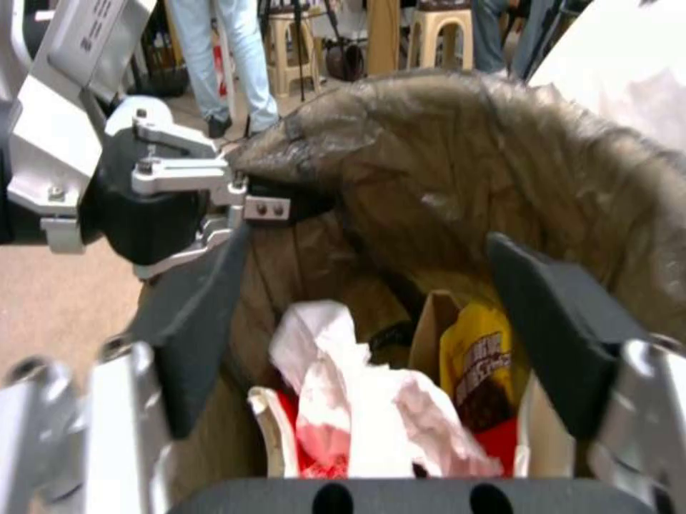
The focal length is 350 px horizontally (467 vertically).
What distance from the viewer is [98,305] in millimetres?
944

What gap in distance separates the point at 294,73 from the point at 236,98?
0.41 m

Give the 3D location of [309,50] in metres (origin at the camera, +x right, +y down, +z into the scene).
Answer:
(-0.254, -1.080, 2.366)

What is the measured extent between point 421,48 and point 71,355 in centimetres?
185.0

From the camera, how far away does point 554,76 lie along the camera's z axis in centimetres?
61.5

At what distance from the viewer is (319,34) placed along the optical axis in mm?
2627

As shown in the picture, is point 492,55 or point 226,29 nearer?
point 226,29

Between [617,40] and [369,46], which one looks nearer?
[617,40]

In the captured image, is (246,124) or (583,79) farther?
(246,124)

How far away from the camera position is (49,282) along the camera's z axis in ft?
3.38

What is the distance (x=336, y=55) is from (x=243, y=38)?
44.01 inches

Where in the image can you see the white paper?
[356, 399]

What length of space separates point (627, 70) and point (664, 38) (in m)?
0.05

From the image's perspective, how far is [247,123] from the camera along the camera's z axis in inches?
71.57

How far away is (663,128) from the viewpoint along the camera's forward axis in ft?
1.53

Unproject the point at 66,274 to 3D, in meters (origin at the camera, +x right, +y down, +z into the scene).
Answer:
(-0.855, 0.031, 1.048)

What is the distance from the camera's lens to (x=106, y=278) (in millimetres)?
1026

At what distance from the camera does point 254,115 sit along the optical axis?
1.72m
